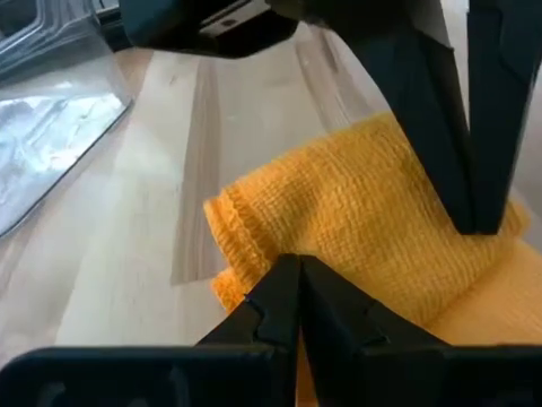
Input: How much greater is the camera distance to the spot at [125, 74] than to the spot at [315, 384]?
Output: Around 20.6 centimetres, I think.
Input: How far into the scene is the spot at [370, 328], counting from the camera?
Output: 6.4 centimetres from the camera.
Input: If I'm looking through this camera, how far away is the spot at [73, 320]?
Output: That's 13.6 centimetres.
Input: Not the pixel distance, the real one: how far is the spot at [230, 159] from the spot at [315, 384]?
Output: Around 11.9 centimetres.
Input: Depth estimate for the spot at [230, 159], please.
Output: Somewhere near 18.1 centimetres.
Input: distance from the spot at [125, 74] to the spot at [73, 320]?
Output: Looks like 22.0 centimetres.
